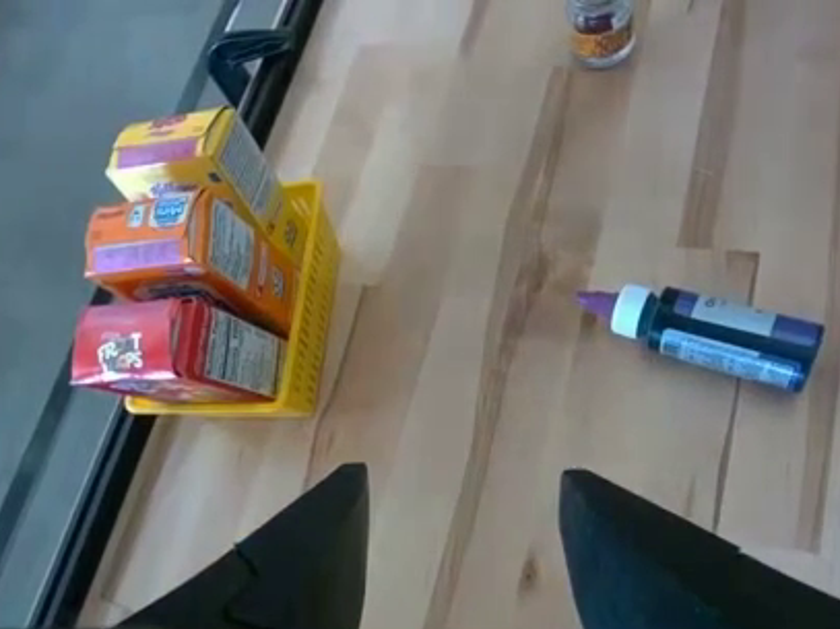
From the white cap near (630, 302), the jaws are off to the left as seen in the photo.
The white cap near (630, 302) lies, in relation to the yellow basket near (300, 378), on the right side of it in the image.
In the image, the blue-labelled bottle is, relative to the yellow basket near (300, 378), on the right.
